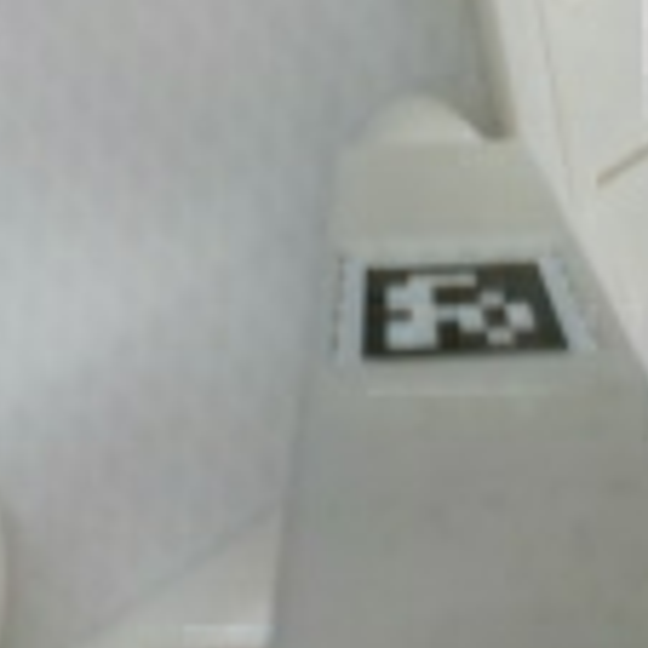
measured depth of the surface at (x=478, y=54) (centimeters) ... 17.5
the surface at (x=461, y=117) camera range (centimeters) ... 17.4
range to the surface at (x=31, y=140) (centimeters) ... 17.7
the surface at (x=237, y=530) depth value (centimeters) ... 18.8
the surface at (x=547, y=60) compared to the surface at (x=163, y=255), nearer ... surface at (x=547, y=60)
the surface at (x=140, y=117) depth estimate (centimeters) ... 17.6
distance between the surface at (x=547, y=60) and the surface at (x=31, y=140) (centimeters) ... 9.6
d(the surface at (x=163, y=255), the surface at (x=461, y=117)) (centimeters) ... 6.0
